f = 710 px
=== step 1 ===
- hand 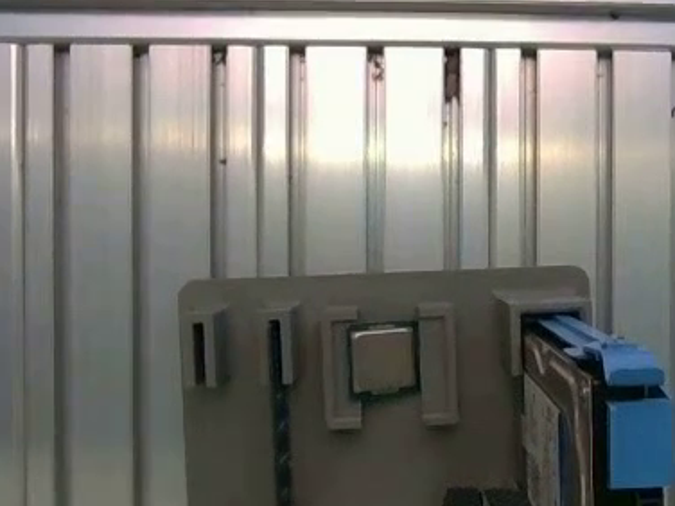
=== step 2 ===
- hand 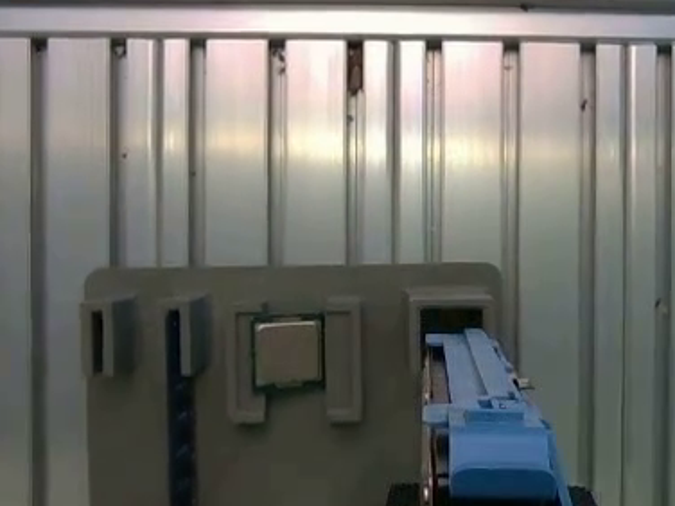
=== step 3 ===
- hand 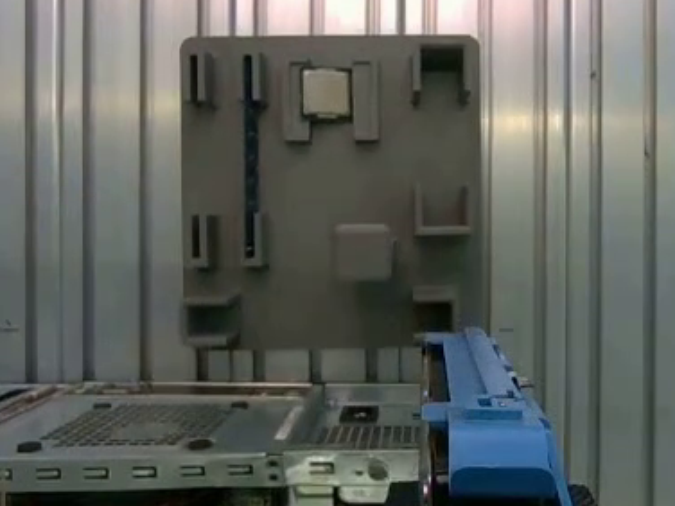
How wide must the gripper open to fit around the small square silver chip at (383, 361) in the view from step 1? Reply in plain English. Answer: A grasp on the small square silver chip at (383, 361) in the view from step 1 requires a jaw opening of about 3.2cm.
